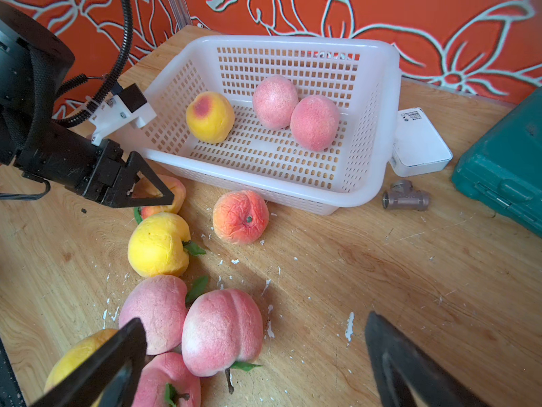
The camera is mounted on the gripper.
[request] Which border of the frame, right or left, lies nearest the loose peaches at x=157, y=245?
[reply] left
[request] If you push the loose peaches at x=157, y=245 sideways from its left side, as seen from the camera, does it move toward the gripper or away from the gripper?
[reply] toward the gripper
